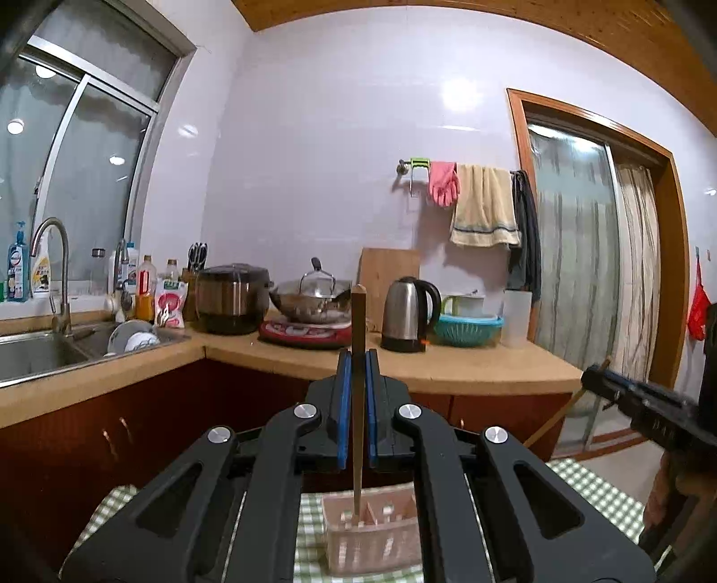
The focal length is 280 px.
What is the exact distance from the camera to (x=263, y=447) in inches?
2.37

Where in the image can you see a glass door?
(582, 269)

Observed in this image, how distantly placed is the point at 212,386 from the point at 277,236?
0.793 meters

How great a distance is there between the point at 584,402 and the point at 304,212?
198.7cm

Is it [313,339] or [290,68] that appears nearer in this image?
[313,339]

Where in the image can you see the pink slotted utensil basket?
[372,538]

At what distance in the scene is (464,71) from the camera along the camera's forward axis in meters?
1.094

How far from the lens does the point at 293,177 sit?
1278mm

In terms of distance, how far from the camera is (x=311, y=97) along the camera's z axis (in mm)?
1254

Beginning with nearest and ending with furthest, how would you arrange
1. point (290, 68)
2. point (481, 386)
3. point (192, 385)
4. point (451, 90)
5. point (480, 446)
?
point (480, 446) < point (481, 386) < point (192, 385) < point (451, 90) < point (290, 68)

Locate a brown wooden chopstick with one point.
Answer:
(357,404)

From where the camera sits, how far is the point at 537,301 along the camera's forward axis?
0.973 m

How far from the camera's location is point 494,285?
3.640ft

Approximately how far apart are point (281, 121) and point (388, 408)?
1.610 meters

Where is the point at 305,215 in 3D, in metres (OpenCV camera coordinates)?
(-0.252, -0.355, 1.268)

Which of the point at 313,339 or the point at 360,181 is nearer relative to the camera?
the point at 313,339

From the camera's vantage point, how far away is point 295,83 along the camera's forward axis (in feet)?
4.177

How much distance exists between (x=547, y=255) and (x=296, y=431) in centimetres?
165.2

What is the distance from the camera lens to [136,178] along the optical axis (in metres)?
0.958

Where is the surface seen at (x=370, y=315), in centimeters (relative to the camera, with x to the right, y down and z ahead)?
(5.0, 10.5, 115.0)
